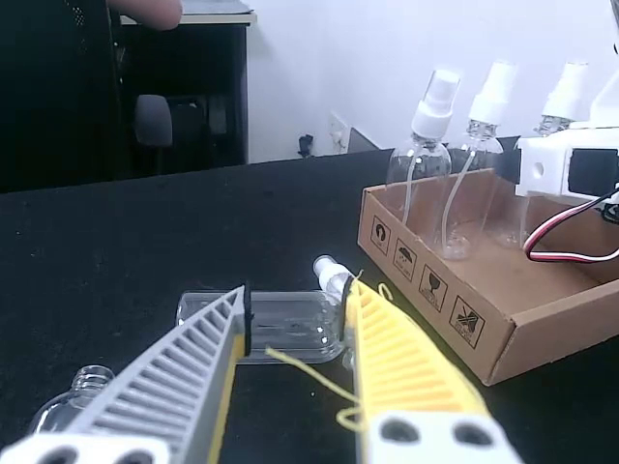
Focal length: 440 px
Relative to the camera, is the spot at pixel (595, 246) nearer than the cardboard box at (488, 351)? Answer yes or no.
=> no
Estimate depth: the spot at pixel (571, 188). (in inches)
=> 9.8
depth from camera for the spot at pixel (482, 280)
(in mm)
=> 332
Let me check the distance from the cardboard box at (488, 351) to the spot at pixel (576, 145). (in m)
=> 0.124
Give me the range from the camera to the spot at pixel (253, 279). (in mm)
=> 323
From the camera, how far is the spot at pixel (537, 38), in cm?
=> 75.8
